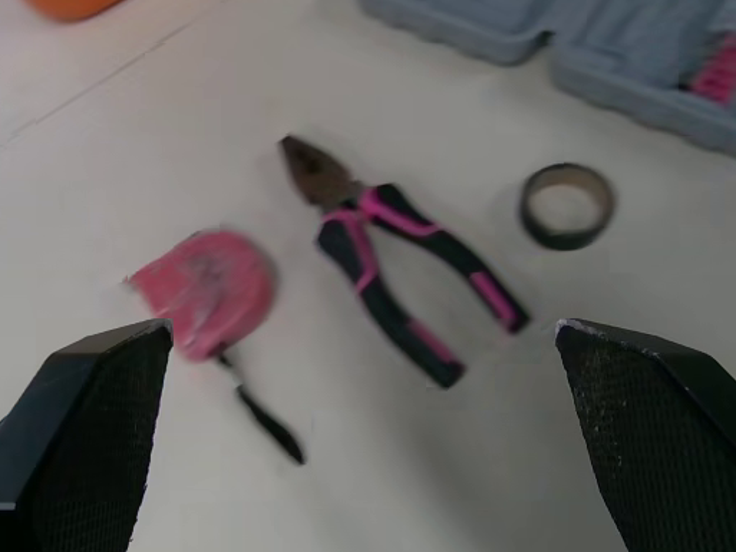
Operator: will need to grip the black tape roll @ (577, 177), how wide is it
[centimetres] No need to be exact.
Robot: 4 cm wide.
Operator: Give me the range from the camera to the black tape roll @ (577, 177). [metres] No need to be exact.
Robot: Around 0.27 m.
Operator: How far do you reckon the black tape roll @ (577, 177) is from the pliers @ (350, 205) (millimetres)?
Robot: Around 111 mm, point to point.
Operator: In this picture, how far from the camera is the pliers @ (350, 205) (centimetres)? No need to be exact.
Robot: 28 cm or so.
